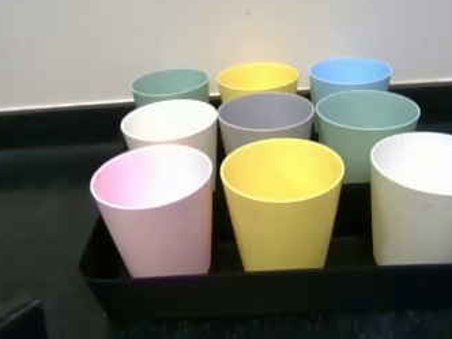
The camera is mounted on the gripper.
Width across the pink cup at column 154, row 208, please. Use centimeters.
6.6 centimeters

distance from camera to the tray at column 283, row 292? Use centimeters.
27.2 centimeters

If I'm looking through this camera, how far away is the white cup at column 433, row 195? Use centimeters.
23.6 centimeters

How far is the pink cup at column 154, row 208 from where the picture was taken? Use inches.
9.5 inches

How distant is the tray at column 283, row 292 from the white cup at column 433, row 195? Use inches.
4.1 inches

